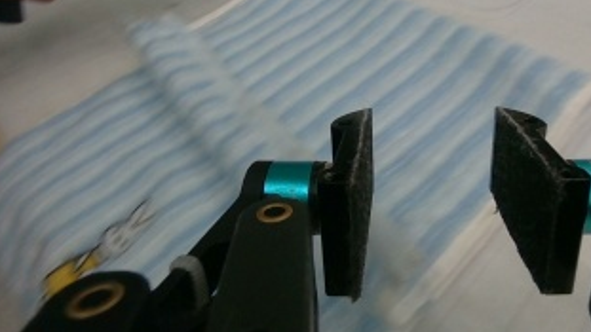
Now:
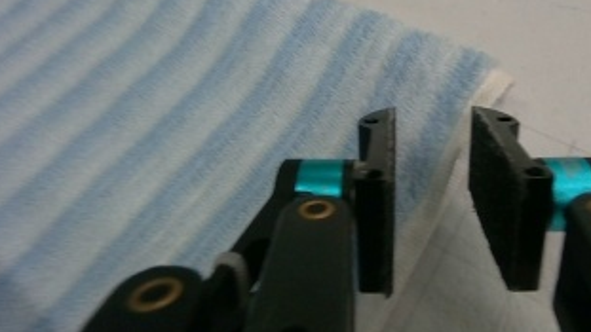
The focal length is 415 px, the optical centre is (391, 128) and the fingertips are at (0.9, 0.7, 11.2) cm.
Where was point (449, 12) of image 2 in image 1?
[572, 44]
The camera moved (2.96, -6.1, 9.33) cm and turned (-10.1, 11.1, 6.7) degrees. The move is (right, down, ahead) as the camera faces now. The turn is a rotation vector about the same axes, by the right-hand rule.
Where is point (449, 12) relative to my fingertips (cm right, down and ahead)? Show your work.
Match in image 1: (572, 44)
Lens distortion: small
Corrected for the turn = (572, 44) rotated by (10.1, -11.1, -6.7) degrees = (475, -44)
Shift in y = -44 - 12 = -56 px
Pixels from centre = -44 - 128 = -172 px
Depth = (focal length * move down - pixels from centre * move ahead) / shift = (415 * (-6.1) - (-172) * 9.33) / (-56) = (-2531.5 - (-1604.76)) / (-56) = -926.74 / (-56) = 16.5 cm
Right of the camera = (x - centre x) * depth / focal length = (449 - 391) * 16.5 / 415 = 2.3 cm
Down from the camera = (y - centre y) * depth / focal length = (12 - 128) * 16.5 / 415 = -4.6 cm
Offset = (right, down, depth) - fingertips = (2.3, -4.6, 16.5) - (0.9, 0.7, 11.2) = (1.4, -5.3, 5.3) cm
Between the fingers? no
